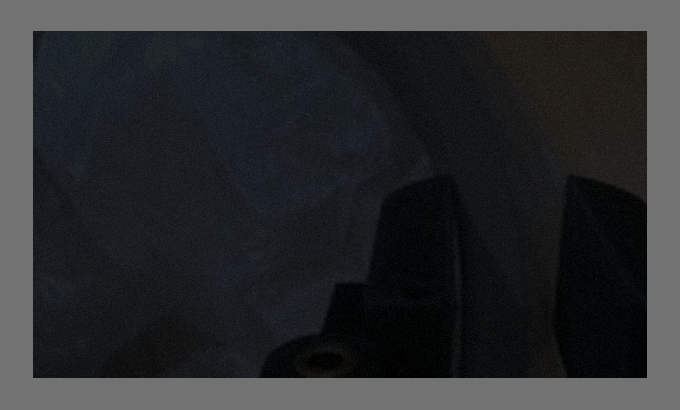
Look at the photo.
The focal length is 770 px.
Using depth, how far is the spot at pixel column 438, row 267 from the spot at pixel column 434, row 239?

0.006 meters

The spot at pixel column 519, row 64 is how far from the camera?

0.459 meters

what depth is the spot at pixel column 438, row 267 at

0.079 meters

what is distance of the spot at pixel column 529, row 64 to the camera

0.458 meters

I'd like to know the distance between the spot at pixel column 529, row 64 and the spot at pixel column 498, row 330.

0.395 meters

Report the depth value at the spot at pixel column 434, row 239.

0.085 meters

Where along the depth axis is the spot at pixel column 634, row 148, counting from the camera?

0.405 meters

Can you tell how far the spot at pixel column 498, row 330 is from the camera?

0.089 meters

